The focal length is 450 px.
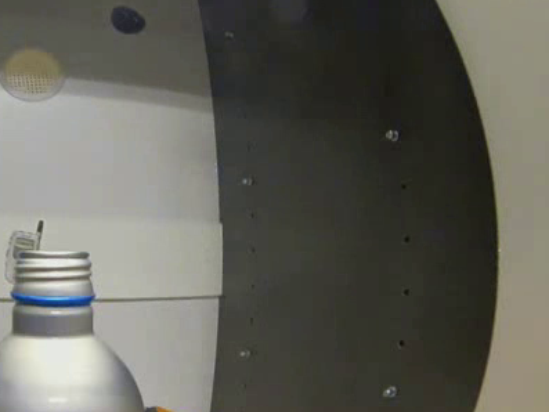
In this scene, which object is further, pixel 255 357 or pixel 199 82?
pixel 199 82

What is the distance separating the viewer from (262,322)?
33.8cm

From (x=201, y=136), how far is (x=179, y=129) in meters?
0.023

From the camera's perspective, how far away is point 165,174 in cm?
37.0

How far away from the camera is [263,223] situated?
0.350 m

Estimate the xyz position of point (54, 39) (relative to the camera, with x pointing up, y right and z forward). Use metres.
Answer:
(0.171, -0.177, 0.328)

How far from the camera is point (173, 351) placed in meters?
0.354

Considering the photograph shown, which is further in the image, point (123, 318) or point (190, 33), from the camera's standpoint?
point (190, 33)

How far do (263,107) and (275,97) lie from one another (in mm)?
17

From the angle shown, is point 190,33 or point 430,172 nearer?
point 430,172

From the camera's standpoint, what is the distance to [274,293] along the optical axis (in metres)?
0.330

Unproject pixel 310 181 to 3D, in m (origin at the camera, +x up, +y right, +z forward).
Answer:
(0.018, 0.026, 0.309)

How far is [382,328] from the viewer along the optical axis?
24.4cm

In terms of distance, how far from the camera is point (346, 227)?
277mm

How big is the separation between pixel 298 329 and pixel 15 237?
215 mm

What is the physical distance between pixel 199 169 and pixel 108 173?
0.088m

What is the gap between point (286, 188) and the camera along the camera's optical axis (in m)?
0.330
